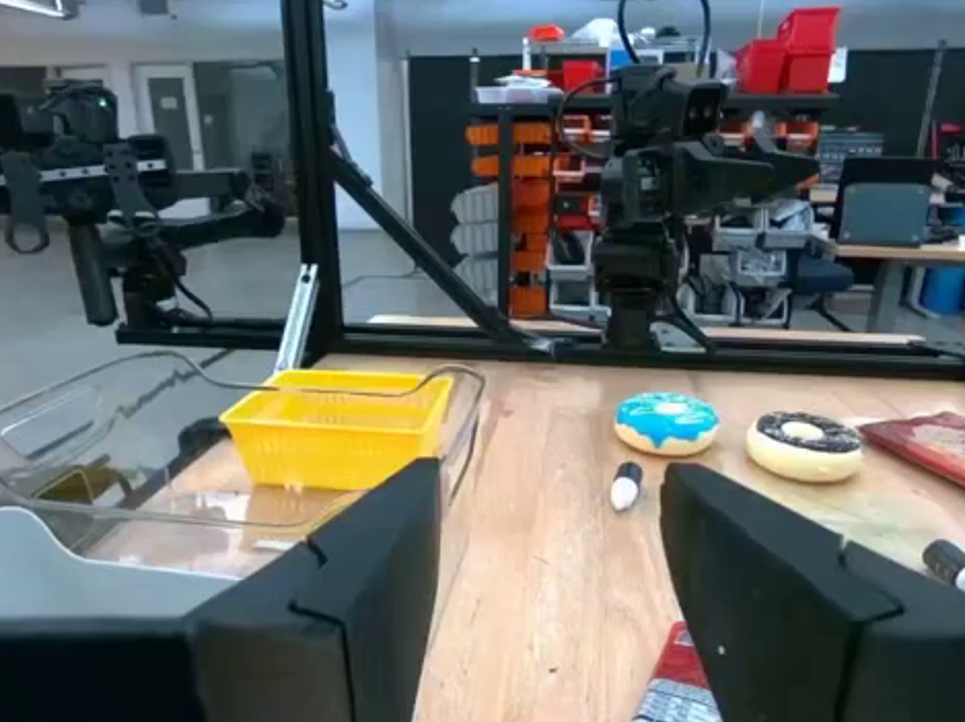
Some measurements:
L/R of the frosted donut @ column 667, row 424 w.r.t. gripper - Right
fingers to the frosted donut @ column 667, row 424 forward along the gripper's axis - 38.9 cm
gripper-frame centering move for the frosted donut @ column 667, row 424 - 13.6 cm to the right, then 17.5 cm down
